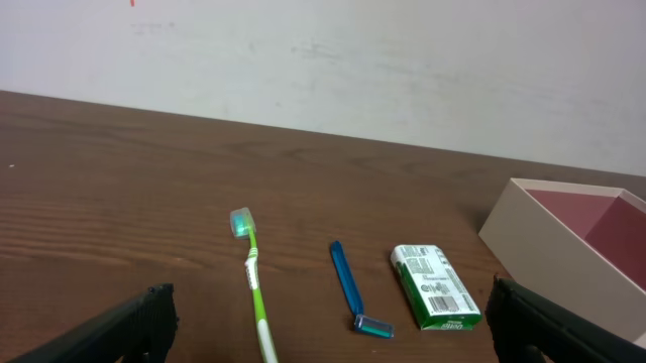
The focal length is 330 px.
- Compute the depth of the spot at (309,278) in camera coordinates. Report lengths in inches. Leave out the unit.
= 12.5
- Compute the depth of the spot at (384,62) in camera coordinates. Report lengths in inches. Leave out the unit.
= 22.1
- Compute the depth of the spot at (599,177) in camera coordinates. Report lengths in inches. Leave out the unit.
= 28.8
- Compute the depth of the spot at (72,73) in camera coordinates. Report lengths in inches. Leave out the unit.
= 20.2
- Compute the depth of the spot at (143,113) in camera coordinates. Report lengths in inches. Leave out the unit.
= 21.5
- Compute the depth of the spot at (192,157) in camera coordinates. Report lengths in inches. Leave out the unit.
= 18.1
